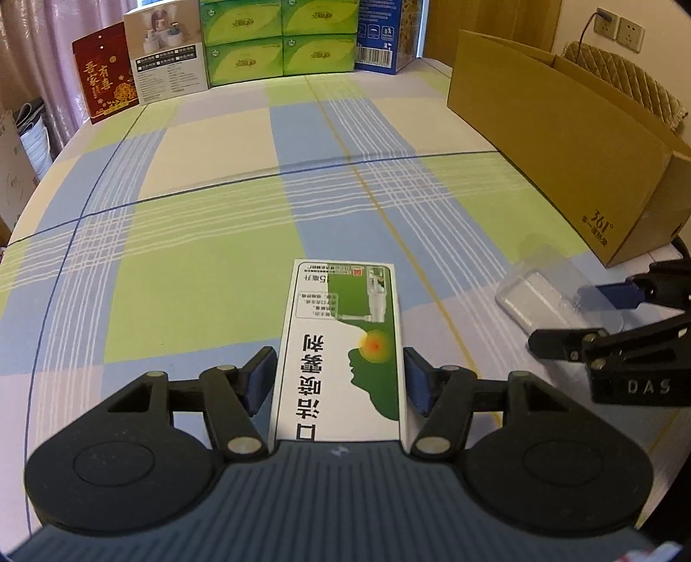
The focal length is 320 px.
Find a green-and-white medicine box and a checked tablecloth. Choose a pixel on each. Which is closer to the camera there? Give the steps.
Green-and-white medicine box: pixel (339, 346), depth ≈ 13.7 cm
Checked tablecloth: pixel (207, 268), depth ≈ 21.3 cm
Compare the depths: 13.7 < 21.3
Closer to the camera: green-and-white medicine box
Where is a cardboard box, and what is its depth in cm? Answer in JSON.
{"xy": [562, 143], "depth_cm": 24.0}
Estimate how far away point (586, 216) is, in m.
0.234
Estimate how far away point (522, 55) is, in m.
0.242
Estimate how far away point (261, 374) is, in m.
0.120
